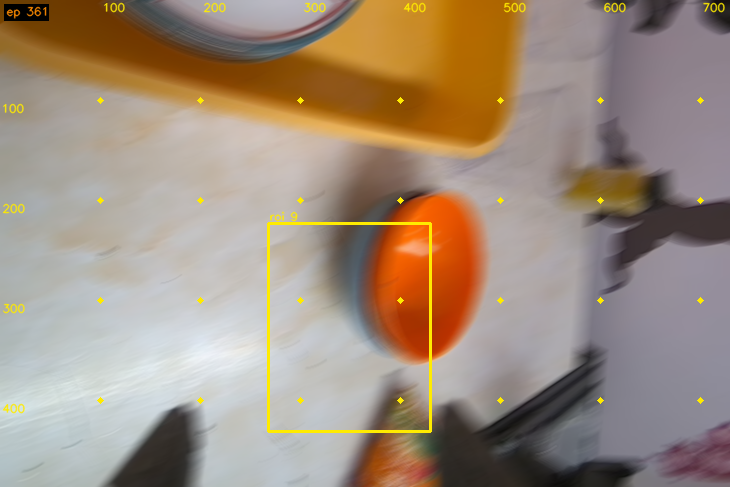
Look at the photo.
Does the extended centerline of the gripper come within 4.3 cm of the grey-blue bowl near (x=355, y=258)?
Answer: nope
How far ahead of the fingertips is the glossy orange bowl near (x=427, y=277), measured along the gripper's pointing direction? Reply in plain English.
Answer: The fingertips would come level with the glossy orange bowl near (x=427, y=277) after a forward move of 21.8 cm.
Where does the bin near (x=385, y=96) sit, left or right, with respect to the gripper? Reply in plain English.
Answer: The side of the gripper that the bin near (x=385, y=96) is on is the right.
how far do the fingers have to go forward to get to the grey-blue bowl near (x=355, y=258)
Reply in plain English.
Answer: Counting only the direction the gripper points, the grey-blue bowl near (x=355, y=258) is ahead of the jaw tips by 17.9 cm.
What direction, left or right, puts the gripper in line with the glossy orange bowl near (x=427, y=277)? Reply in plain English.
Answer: For alignment with the glossy orange bowl near (x=427, y=277), the direction of travel is right.
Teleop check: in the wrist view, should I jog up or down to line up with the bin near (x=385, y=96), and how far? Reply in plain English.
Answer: In the wrist view, the vertical jog that puts the tool tip in line with the bin near (x=385, y=96) is 0.3 cm up.
